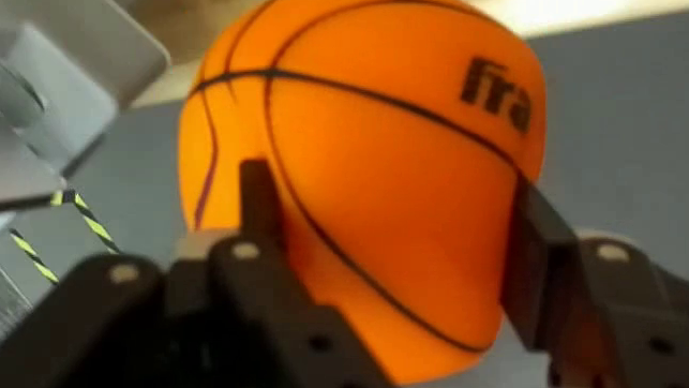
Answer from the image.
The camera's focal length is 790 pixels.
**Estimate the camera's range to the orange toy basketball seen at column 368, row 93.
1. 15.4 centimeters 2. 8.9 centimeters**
1

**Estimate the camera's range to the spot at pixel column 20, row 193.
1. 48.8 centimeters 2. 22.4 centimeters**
2

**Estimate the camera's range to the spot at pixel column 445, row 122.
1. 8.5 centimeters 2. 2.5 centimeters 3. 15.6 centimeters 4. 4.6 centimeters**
3

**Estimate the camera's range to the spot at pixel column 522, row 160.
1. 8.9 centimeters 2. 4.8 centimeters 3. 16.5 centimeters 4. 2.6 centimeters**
3

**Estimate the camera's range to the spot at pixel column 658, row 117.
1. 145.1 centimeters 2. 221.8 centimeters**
1

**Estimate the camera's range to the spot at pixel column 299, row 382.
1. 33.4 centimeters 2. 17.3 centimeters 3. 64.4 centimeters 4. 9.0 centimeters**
4

